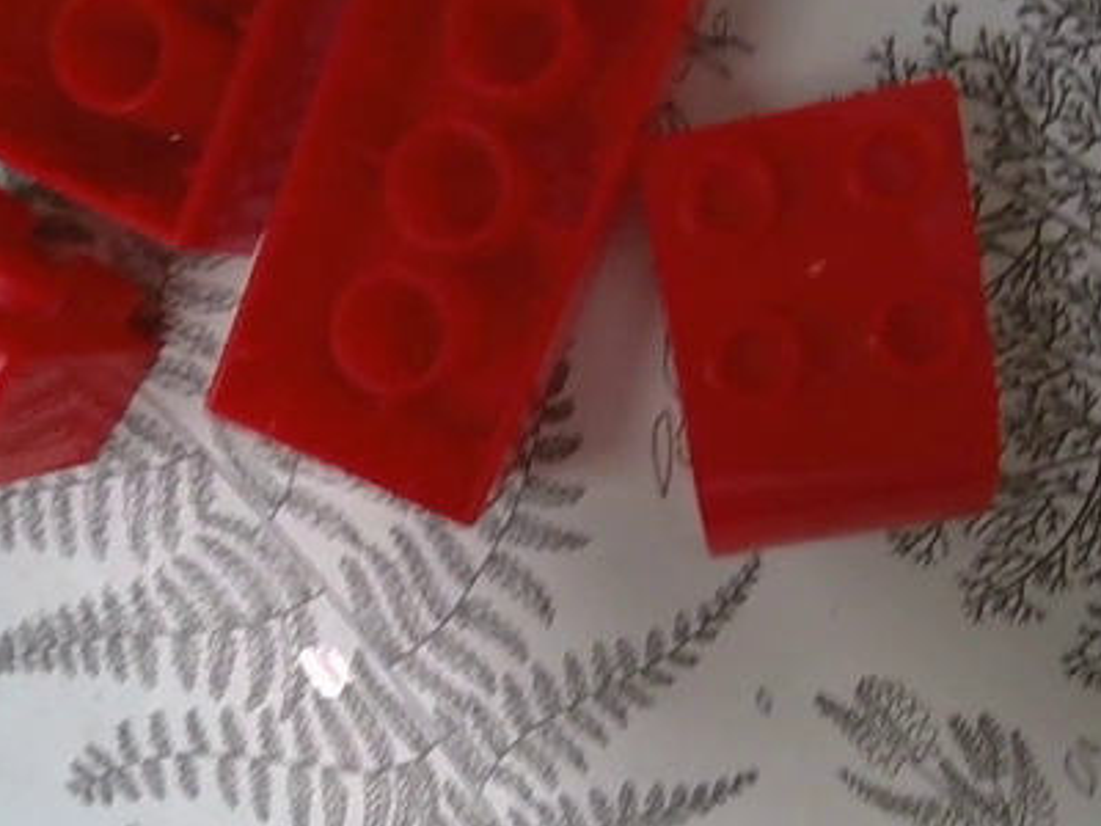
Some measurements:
width (the square brick):
3 cm
